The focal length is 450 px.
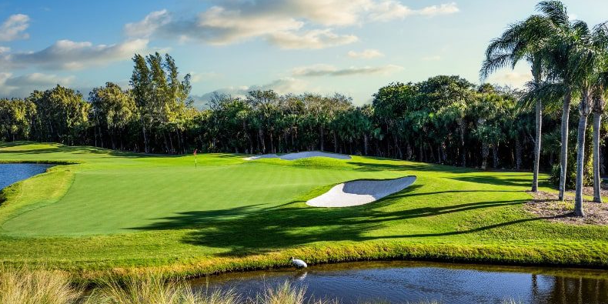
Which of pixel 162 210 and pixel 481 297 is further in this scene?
pixel 162 210

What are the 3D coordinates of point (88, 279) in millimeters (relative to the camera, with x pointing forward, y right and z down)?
(13419, -6496, 3861)

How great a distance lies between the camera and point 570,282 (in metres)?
13.0

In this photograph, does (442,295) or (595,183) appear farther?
(595,183)

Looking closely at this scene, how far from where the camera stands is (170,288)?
36.3ft

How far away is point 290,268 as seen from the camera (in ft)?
47.9

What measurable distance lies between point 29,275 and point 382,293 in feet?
28.2

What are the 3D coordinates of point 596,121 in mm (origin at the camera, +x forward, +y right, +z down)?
(20318, 13352, -1403)

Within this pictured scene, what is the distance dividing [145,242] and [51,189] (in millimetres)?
17090

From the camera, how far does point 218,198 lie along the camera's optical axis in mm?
25154

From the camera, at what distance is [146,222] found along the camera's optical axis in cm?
1948

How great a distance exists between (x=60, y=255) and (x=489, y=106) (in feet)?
164

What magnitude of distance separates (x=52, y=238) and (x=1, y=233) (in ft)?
9.81

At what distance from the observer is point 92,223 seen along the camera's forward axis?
19.4m

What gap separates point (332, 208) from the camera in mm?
22350

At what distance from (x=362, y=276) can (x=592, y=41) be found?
1380cm

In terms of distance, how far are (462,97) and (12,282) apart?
7343 centimetres

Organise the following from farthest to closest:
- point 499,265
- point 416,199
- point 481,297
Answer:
point 416,199 → point 499,265 → point 481,297

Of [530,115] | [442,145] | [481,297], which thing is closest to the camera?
[481,297]

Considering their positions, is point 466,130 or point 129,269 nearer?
point 129,269

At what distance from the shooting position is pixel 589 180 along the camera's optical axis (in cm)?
2785

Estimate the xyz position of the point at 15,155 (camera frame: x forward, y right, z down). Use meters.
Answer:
(71.81, -46.30, 0.64)

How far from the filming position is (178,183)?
30996 millimetres
